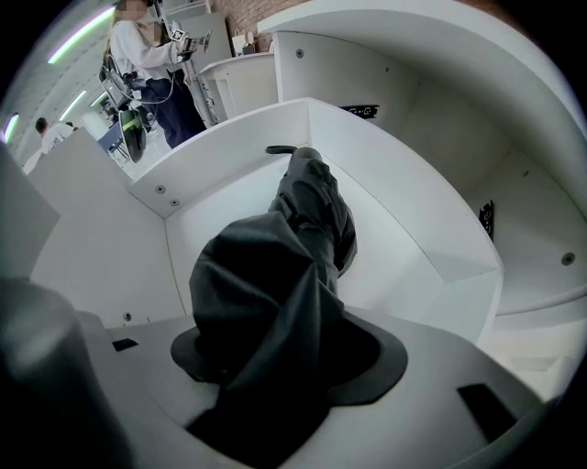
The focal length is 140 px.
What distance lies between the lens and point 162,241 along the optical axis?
5.91 inches

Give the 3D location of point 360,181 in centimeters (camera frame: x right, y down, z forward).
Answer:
(8.8, -6.9, 16.2)

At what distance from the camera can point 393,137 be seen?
0.324ft

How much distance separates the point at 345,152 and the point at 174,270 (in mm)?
260

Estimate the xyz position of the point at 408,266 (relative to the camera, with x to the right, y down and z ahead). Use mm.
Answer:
(127, 33, 125)

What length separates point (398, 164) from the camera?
10.8cm

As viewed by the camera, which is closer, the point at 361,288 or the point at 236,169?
the point at 361,288

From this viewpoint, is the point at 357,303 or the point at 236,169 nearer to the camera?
the point at 357,303

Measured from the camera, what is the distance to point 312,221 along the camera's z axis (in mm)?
99

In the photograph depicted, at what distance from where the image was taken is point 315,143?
7.49 inches

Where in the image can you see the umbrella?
(312,212)

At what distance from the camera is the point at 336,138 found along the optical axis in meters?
0.155

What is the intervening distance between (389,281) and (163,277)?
24.8 centimetres

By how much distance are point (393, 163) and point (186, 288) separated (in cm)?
25.9

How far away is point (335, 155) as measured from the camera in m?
0.173

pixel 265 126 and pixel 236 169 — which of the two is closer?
pixel 265 126

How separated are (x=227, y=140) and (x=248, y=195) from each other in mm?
76

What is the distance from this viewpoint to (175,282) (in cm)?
13.6
